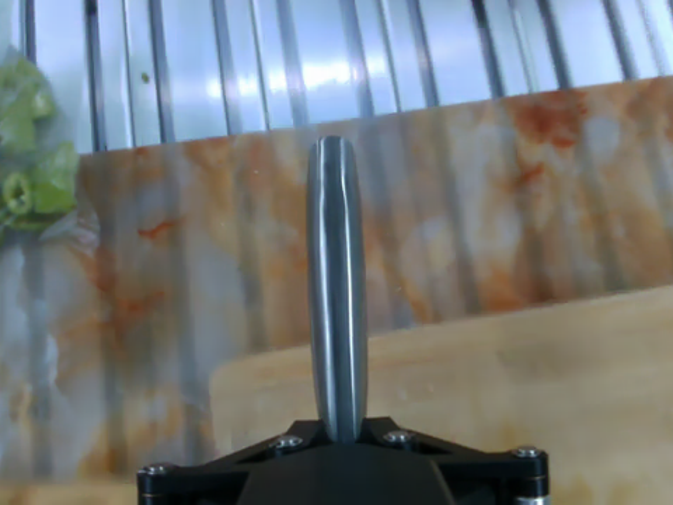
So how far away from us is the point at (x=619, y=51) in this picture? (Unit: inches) 15 inches
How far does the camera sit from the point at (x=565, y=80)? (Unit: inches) 15 inches
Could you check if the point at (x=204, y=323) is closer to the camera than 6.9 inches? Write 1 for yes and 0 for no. 0
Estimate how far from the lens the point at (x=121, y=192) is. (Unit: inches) 15 inches
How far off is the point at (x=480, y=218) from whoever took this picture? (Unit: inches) 14 inches
